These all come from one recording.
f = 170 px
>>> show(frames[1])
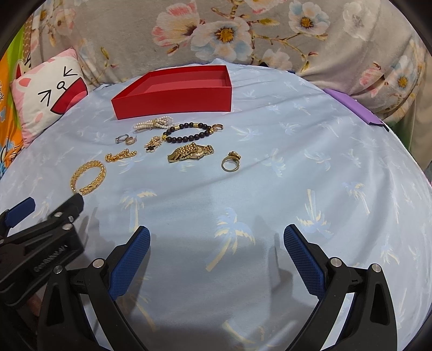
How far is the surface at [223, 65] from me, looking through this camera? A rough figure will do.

Estimated at 408mm.

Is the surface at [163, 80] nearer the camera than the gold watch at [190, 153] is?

no

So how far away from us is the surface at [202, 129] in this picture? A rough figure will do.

251mm from the camera.

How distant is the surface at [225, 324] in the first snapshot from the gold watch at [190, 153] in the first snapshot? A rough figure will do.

Somewhere around 180mm.

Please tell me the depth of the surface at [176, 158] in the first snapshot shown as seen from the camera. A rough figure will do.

It's about 196mm away.

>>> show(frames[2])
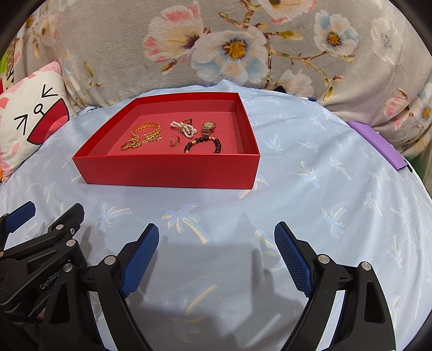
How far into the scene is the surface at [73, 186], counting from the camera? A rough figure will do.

It's roughly 189mm from the lens.

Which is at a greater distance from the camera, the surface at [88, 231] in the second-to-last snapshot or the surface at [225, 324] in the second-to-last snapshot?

The surface at [88, 231] in the second-to-last snapshot.

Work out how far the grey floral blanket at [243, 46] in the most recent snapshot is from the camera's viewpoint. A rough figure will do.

The camera is 345mm from the grey floral blanket at [243, 46] in the most recent snapshot.

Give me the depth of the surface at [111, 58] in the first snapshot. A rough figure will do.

It's about 435mm away.

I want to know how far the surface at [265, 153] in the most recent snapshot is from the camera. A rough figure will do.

Looks like 252mm.

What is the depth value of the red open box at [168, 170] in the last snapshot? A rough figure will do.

About 175mm.

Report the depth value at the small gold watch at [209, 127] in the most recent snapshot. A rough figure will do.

Looks like 278mm.

